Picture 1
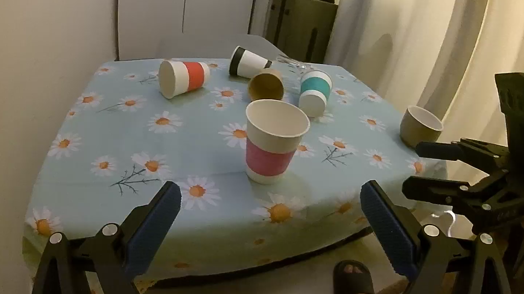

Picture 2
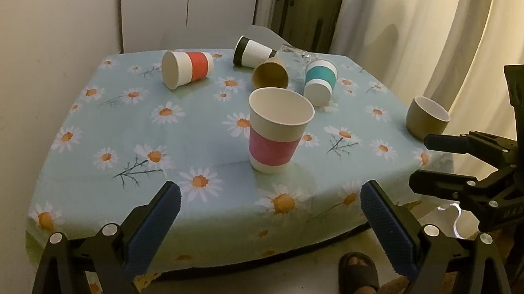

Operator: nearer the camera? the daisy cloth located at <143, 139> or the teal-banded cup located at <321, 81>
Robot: The daisy cloth is the nearer one.
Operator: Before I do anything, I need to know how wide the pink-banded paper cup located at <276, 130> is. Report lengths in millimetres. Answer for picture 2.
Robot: My estimate is 61 mm.
